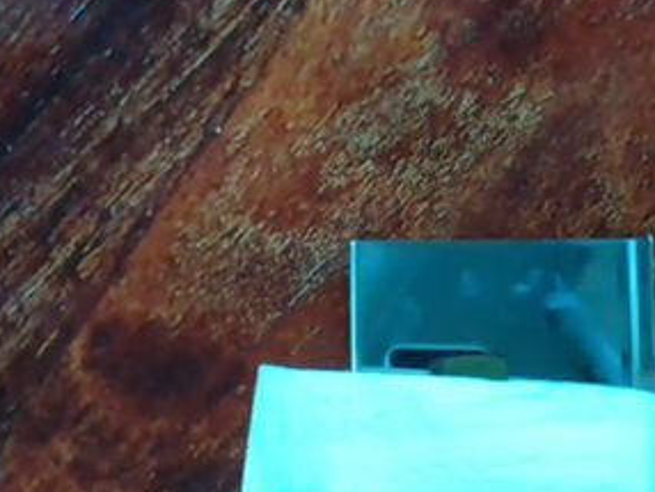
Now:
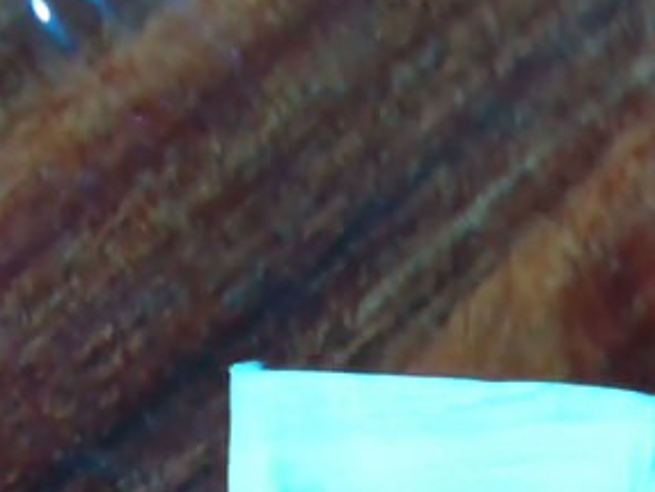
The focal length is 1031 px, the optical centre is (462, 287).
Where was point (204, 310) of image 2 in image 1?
[55, 28]
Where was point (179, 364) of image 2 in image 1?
[37, 87]
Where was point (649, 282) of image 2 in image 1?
out of view
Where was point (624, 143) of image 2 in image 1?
out of view
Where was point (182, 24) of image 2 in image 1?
out of view
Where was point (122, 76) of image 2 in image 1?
out of view
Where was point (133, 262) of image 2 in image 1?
out of view
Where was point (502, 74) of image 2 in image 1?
out of view
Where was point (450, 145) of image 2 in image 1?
out of view
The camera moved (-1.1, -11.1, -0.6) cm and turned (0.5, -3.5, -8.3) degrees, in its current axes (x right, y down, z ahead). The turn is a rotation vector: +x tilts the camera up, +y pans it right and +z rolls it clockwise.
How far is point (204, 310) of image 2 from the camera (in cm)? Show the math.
Match in image 1: (55, 28)
Lens distortion: small
Corrected for the turn = (55, 28) rotated by (-0.5, 3.5, 8.3) degrees = (166, -7)
Shift in y = -7 - 310 = -317 px
Pixels from centre = -7 - 287 = -294 px
Depth = (focal length * move down - pixels from centre * move ahead) / shift = (1031 * (-11.1) - (-294) * (-0.6)) / (-317) = (-11444.1 - 176.4) / (-317) = -11620.5 / (-317) = 36.7 cm
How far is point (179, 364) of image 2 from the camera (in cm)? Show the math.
Match in image 1: (37, 87)
Lens distortion: small
Corrected for the turn = (37, 87) rotated by (-0.5, 3.5, 8.3) degrees = (141, 47)
Shift in y = 47 - 364 = -317 px
Pixels from centre = 47 - 287 = -240 px
Depth = (focal length * move down - pixels from centre * move ahead) / shift = (1031 * (-11.1) - (-240) * (-0.6)) / (-317) = (-11444.1 - 144) / (-317) = -11588.1 / (-317) = 36.6 cm
